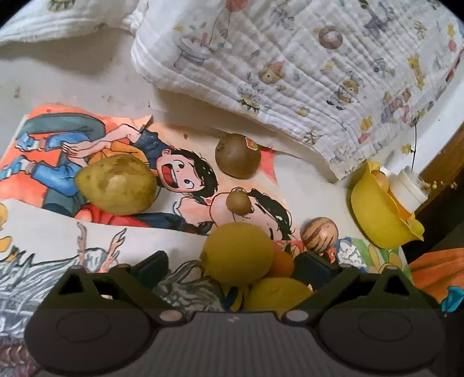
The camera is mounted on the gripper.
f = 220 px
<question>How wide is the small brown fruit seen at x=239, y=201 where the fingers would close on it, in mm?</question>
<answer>27 millimeters</answer>
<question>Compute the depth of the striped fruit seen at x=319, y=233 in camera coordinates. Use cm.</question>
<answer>25 centimeters</answer>
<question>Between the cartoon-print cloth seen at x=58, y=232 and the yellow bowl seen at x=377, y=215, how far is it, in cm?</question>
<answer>46 centimeters</answer>
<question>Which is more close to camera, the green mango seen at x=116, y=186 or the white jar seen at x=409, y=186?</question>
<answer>the green mango</answer>
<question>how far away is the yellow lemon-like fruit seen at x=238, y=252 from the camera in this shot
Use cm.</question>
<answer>16 centimeters</answer>
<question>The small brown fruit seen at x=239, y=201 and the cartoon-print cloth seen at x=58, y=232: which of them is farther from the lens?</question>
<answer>the small brown fruit</answer>
